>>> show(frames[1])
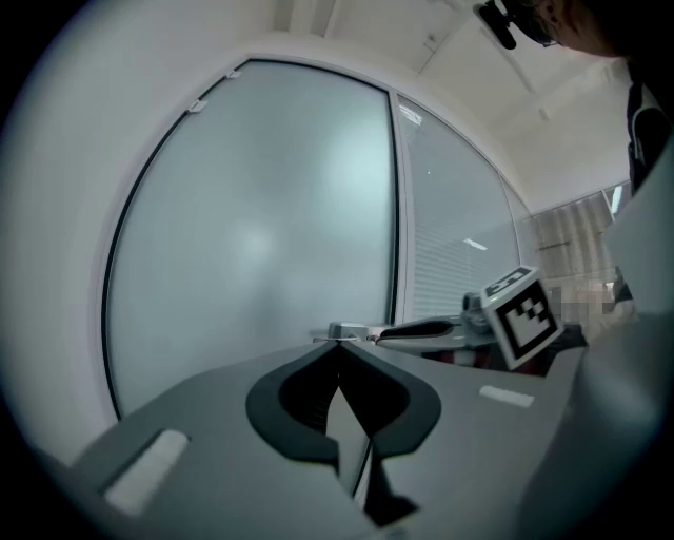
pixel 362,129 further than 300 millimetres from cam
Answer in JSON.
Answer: {"result": true}
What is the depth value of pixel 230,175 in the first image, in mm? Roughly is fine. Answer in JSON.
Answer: {"result_mm": 352}
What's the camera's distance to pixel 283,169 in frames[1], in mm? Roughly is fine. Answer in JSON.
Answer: {"result_mm": 398}
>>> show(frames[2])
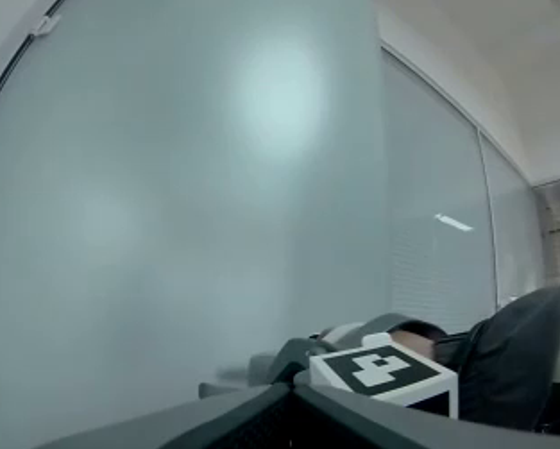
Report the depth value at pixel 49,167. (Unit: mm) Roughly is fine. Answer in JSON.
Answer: {"result_mm": 434}
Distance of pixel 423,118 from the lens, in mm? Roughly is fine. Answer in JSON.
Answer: {"result_mm": 1116}
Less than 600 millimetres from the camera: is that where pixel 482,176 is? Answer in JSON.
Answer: {"result": false}
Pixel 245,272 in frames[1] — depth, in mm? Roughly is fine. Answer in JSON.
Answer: {"result_mm": 344}
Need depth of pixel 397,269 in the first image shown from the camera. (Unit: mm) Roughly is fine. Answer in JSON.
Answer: {"result_mm": 436}
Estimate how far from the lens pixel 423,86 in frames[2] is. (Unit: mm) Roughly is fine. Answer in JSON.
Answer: {"result_mm": 1201}
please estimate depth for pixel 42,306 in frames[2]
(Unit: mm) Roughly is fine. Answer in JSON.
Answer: {"result_mm": 384}
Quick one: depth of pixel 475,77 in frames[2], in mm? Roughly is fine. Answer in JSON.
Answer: {"result_mm": 1689}
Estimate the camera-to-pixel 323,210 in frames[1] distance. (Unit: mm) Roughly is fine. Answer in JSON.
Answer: {"result_mm": 416}
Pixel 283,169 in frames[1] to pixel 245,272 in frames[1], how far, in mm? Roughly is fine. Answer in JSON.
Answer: {"result_mm": 305}
